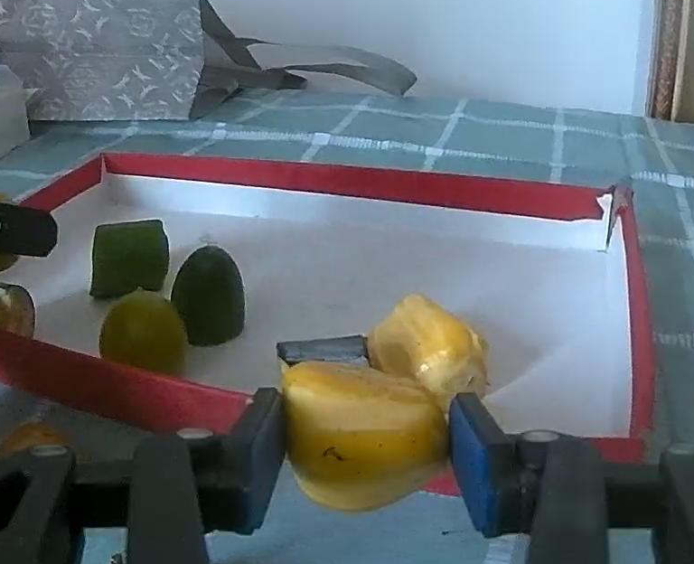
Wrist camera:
From where this photo was taken, how far away is point (x=400, y=25)? Use centimeters.
about 78.2 cm
From where this photo was taken, how far away is point (x=444, y=116)? Use centimeters.
about 58.3 cm
From where this photo was taken, how far away is point (x=593, y=98)? Use centimeters.
about 75.5 cm
From where this photo was taken, how far away is point (x=506, y=22)? Use centimeters.
about 74.3 cm
From where this photo was taken, how far away is point (x=239, y=83)? Use centimeters.
about 65.5 cm
